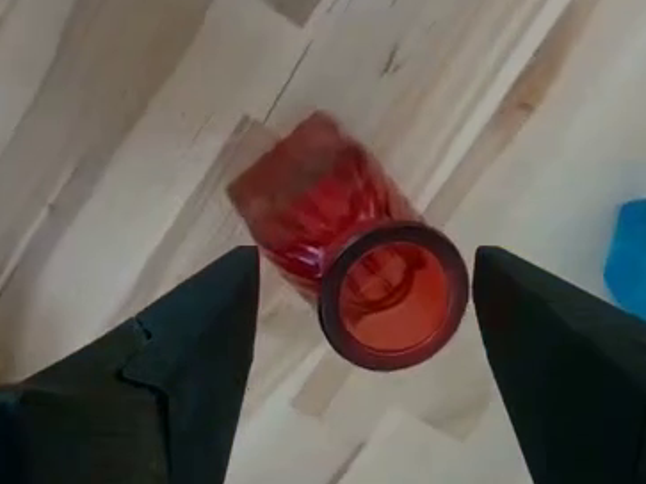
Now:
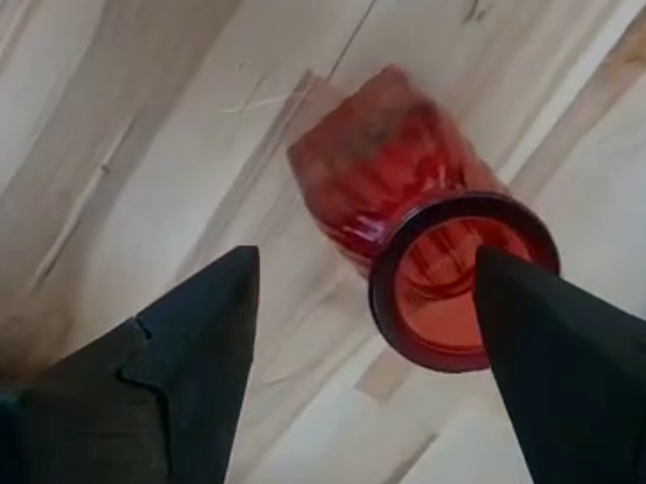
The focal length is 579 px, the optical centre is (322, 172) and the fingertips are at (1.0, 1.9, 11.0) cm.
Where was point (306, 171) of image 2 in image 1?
[250, 205]
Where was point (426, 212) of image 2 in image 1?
[363, 239]
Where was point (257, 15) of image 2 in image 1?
[199, 66]
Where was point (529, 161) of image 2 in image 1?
[439, 192]
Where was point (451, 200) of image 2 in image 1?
[382, 228]
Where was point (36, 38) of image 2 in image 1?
out of view
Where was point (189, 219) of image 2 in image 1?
[132, 254]
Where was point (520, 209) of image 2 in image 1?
[436, 234]
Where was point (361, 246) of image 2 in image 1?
[303, 270]
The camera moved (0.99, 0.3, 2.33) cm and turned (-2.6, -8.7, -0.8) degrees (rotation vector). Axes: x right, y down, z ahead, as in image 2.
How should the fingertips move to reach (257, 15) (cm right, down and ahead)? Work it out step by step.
Match in image 1: (199, 66)
Lens distortion: small
Without the rotation = (199, 66) rotated by (2.6, 8.7, 0.8) degrees = (290, 40)
Parallax in x = 290 - 257 = 33 px
Pixels from centre = 290 - 322 = -32 px
Depth = (focal length * move right - pixels from centre * move ahead) / parallax = (579 * 0.99 - (-32) * 2.33) / 33 = (573.21 - (-74.56)) / 33 = 647.77 / 33 = 19.6 cm
Right of the camera = (x - centre x) * depth / focal length = (257 - 322) * 19.6 / 579 = -2.2 cm
Down from the camera = (y - centre y) * depth / focal length = (15 - 172) * 19.6 / 579 = -5.3 cm
From the fingertips = (right, down, depth) - fingertips = (-2.2, -5.3, 19.6) - (1.0, 1.9, 11.0) = (-3.2, -7.2, 8.6) cm
Between the fingers? no
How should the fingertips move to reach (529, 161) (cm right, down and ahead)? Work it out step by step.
Match in image 1: (439, 192)
Lens distortion: small
Without the rotation = (439, 192) rotated by (2.6, 8.7, 0.8) degrees = (534, 168)
Parallax in y = 168 - 161 = 7 px, too small to triangulate
Estimated depth: about 21.9 cm
Right of the camera = (x - centre x) * depth / focal length = (529 - 322) * 21.9 / 579 = 7.8 cm
Down from the camera = (y - centre y) * depth / focal length = (161 - 172) * 21.9 / 579 = -0.4 cm
From the fingertips = (right, down, depth) - fingertips = (7.8, -0.4, 21.9) - (1.0, 1.9, 11.0) = (6.8, -2.3, 10.9) cm
Between the fingers? no
